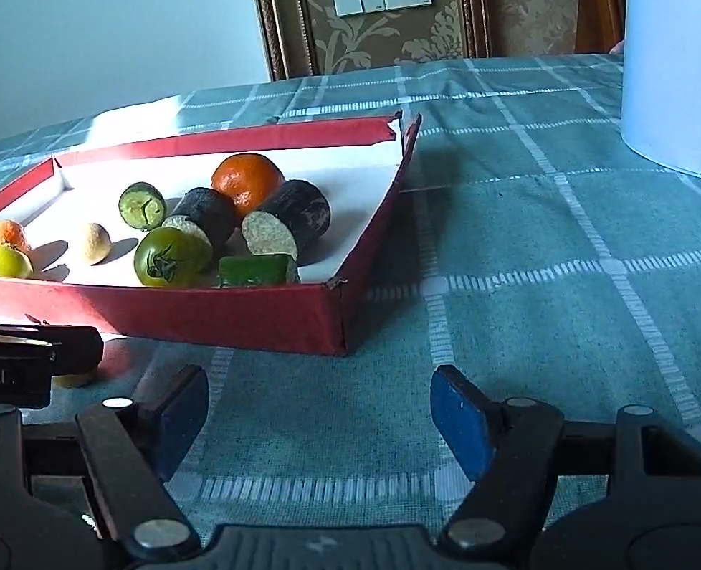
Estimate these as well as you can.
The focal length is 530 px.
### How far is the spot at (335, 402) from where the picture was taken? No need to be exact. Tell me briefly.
Close to 19 cm.

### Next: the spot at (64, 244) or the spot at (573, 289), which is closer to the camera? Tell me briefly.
The spot at (573, 289) sits closer.

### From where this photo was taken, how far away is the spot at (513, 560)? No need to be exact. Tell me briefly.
The spot at (513, 560) sits about 6 cm away.

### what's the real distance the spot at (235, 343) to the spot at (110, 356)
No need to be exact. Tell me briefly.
6 cm

